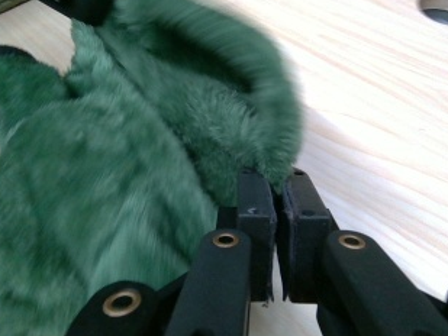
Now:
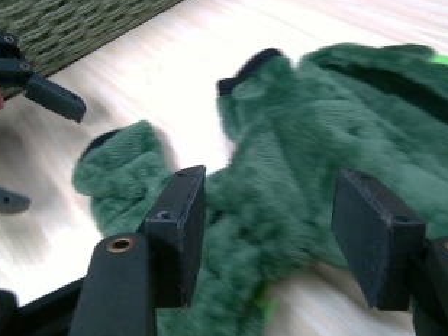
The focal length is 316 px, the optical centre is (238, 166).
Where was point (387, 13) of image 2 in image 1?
[287, 10]
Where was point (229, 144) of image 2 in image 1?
hidden
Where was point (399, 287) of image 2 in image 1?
on the gripper
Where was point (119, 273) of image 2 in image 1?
on the gripper
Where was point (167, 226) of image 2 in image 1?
on the gripper
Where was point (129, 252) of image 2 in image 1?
on the gripper
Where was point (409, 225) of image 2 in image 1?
on the gripper
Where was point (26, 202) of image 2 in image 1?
out of view
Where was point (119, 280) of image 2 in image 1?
on the gripper
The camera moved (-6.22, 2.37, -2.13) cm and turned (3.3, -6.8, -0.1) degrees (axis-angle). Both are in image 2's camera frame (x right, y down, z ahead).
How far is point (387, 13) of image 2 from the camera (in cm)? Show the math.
In image 1: (287, 10)
Lens distortion: small
Corrected for the turn = (287, 10) rotated by (-3.3, 6.8, 0.1) degrees = (325, 29)
Disparity in x = 325 - 387 = -62 px
Pixels from centre = 325 - 238 = 87 px
Depth = (focal length × move right - pixels from centre × move ahead) / disparity = (316 × (-6.22) - 87 × (-2.13)) / (-62) = (-1965.52 - (-185.31)) / (-62) = -1780.21 / (-62) = 28.7 cm
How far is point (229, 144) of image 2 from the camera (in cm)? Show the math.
In image 1: hidden, so can't triangulate
Estimated depth ≈ 22.5 cm
